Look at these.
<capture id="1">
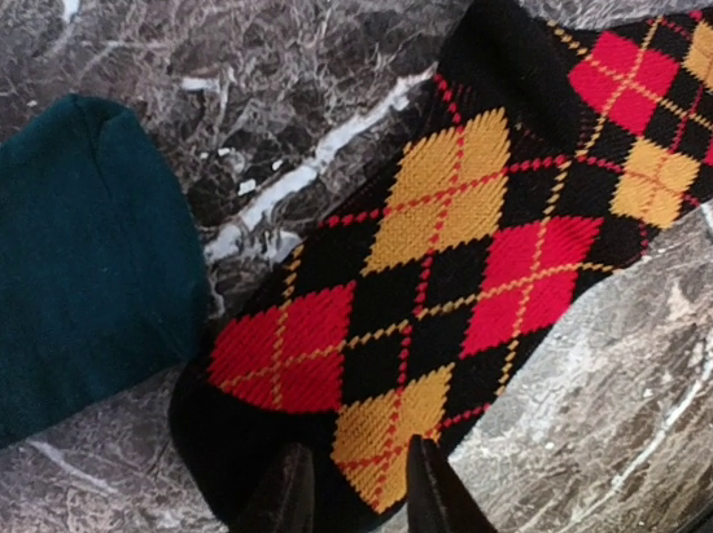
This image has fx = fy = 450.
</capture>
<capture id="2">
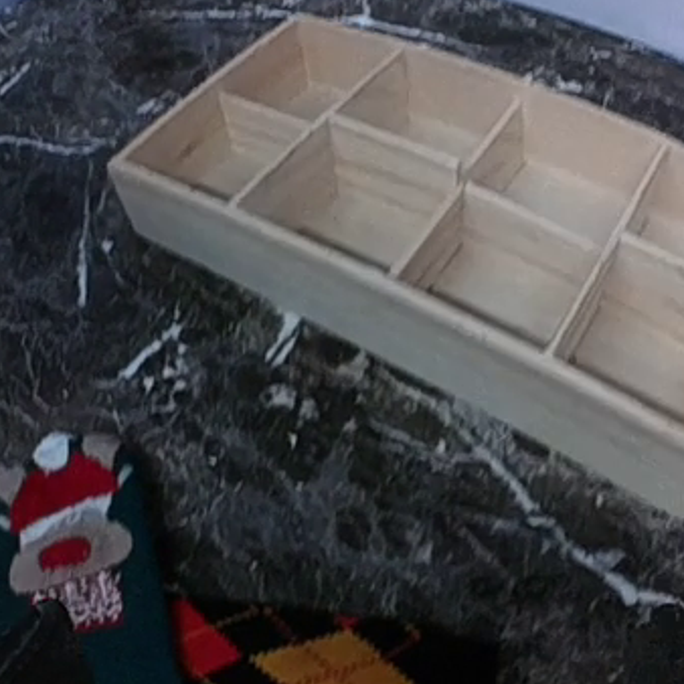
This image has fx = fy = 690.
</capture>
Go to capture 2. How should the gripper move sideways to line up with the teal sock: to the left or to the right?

left

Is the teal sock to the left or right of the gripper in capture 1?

left

